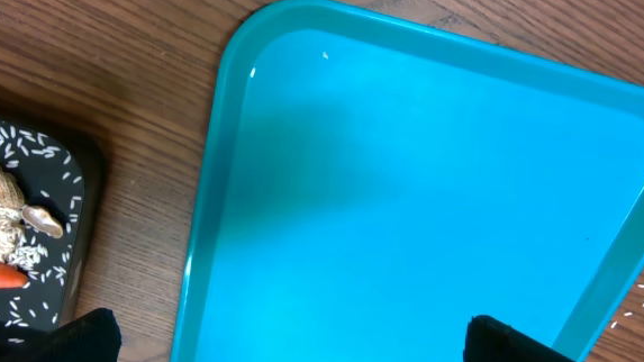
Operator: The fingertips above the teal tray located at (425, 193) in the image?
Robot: No.
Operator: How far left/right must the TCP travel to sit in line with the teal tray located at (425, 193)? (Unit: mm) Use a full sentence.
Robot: The horizontal offset in the image from the tool tip to the teal tray is 86 mm to the right.
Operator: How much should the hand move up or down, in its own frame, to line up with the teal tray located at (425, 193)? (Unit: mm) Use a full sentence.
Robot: The TCP, moving up or down in the end effector's frame to center on the teal tray located at (425, 193), needs to go 29 mm down.
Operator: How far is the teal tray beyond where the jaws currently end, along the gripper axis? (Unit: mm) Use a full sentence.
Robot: Along where the gripper points, the separation between its tips and the teal tray is 146 mm.
